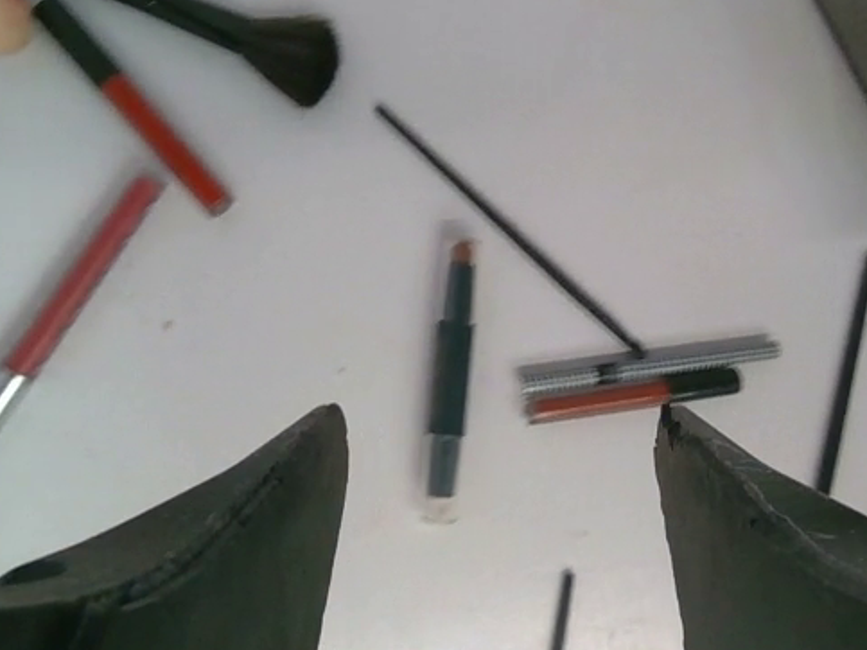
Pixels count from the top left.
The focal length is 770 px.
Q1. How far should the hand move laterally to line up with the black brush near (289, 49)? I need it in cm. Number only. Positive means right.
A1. -8.8

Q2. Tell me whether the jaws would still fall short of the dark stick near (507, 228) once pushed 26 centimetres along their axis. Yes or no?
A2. no

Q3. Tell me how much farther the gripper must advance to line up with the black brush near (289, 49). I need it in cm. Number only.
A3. 20.9

